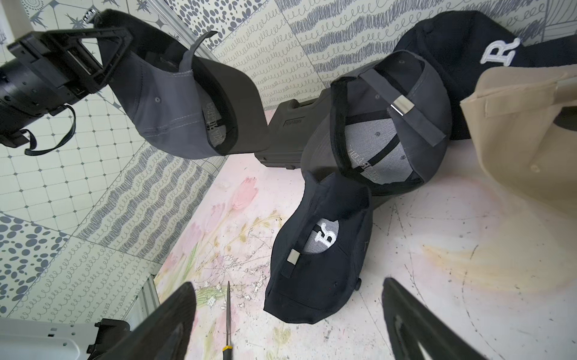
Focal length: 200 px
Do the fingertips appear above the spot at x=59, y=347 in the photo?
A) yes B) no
A

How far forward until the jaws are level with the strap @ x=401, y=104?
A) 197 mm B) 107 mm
A

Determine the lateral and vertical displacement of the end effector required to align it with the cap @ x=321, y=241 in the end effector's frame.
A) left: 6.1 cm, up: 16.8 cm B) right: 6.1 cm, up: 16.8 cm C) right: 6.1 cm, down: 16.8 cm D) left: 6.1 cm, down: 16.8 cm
C

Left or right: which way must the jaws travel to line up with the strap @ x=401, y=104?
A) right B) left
A

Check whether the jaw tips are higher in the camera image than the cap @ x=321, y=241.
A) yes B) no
B

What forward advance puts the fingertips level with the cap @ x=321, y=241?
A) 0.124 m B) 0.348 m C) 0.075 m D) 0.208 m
D

